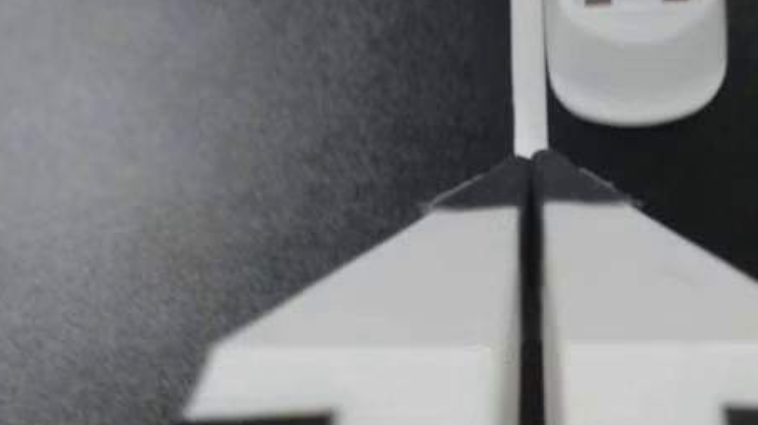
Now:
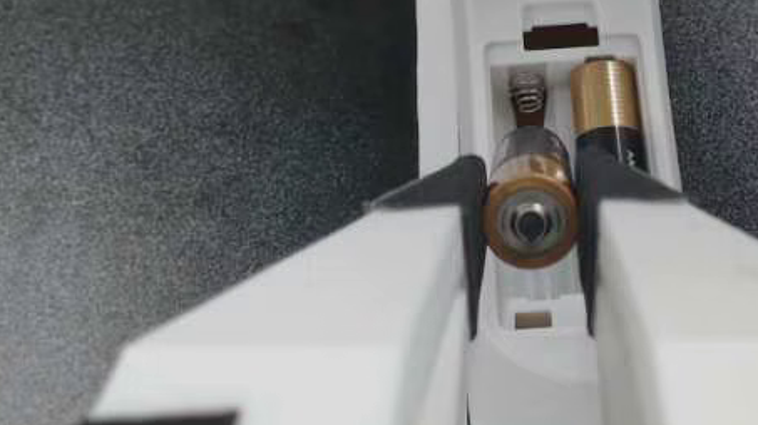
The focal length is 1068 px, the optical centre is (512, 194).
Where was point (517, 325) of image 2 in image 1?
[587, 1]
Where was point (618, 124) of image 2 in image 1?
out of view
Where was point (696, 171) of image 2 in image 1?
out of view
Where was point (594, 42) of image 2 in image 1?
out of view
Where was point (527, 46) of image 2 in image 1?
out of view
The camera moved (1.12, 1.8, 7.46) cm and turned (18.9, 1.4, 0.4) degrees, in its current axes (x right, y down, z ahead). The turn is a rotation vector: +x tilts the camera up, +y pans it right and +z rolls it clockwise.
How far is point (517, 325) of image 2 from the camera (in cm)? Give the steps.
Same point in image 1: (587, 1)
Lens distortion: small
Without the rotation = (587, 1) rotated by (-18.9, -1.4, -0.4) degrees = (560, 356)
Parallax in x = 560 - 517 = 43 px
Pixels from centre = 560 - 512 = 48 px
Depth = (focal length × move right - pixels from centre × move ahead) / parallax = (1068 × 1.12 - 48 × 7.46) / 43 = (1196.16 - 358.08) / 43 = 838.08 / 43 = 19.5 cm
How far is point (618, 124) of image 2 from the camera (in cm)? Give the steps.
Same point in image 1: out of view, so can't triangulate
Estimated depth ≈ 21.6 cm
